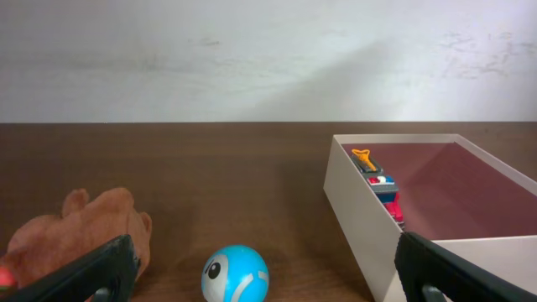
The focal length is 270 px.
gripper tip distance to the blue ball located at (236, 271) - 142 millimetres
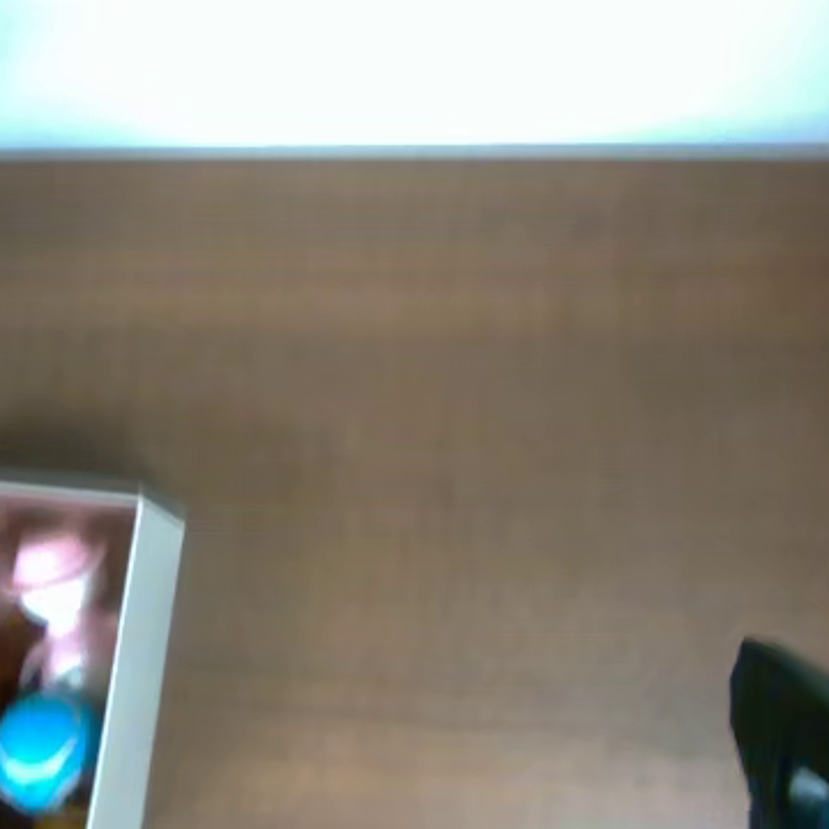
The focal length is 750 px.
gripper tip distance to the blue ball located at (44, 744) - 344 millimetres
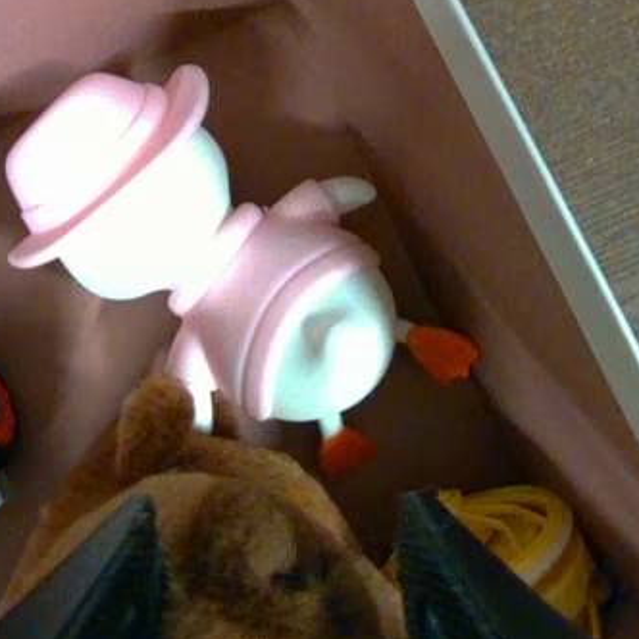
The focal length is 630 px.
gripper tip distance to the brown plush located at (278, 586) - 8 millimetres
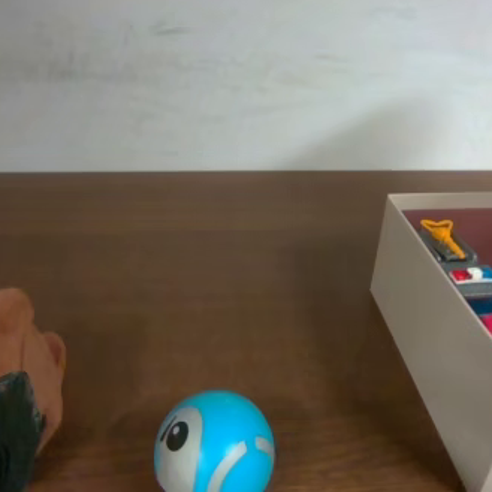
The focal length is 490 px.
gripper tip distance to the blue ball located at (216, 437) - 142 millimetres
